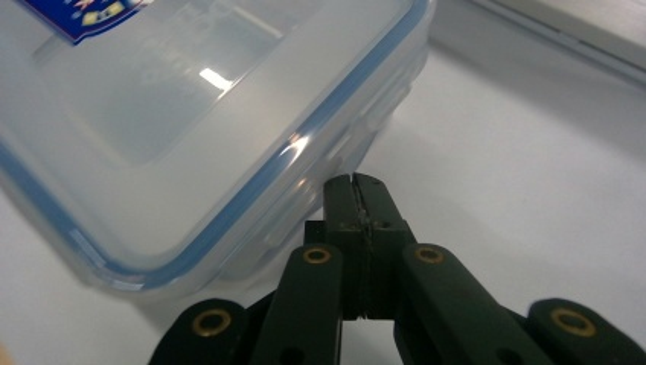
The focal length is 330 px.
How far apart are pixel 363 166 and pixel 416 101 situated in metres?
0.044

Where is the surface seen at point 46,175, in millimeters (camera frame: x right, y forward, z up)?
(-128, 152, 3)

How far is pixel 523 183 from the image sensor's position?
143 mm

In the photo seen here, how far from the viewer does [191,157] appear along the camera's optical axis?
156 millimetres

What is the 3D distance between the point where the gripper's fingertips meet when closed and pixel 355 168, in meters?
0.041

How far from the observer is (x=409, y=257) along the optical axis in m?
0.069

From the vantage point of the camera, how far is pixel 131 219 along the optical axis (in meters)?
0.139

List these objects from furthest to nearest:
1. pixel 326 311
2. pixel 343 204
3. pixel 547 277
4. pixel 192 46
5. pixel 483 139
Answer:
pixel 192 46
pixel 483 139
pixel 547 277
pixel 343 204
pixel 326 311

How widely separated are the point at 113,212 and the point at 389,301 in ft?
0.411

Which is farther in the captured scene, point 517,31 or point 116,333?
point 517,31

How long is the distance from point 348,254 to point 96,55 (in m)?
0.184

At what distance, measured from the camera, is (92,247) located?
13.5cm

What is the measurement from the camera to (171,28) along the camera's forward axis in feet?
0.607

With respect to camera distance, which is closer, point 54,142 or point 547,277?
point 547,277

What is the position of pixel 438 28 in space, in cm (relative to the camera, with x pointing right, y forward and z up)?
(6.2, 17.6, 8.3)

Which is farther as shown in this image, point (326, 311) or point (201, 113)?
point (201, 113)

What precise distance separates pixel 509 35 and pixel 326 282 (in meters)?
0.174

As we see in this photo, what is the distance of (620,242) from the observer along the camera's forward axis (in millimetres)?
131

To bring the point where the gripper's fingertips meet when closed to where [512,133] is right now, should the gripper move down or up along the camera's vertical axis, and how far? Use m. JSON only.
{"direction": "up", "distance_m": 0.029}

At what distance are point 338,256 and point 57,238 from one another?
144mm

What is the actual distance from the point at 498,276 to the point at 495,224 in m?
0.021

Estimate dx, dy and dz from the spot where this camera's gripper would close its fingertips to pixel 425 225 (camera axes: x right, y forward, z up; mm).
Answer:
(35, 28, -12)

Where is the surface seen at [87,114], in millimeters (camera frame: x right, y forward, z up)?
(-120, 167, 34)

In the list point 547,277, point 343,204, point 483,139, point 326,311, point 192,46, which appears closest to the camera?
point 326,311

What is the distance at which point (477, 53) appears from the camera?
16.9 cm

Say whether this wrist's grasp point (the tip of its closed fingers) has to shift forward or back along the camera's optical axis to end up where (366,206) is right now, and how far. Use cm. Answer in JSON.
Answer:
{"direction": "back", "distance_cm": 2.4}

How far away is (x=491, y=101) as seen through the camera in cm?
15.9
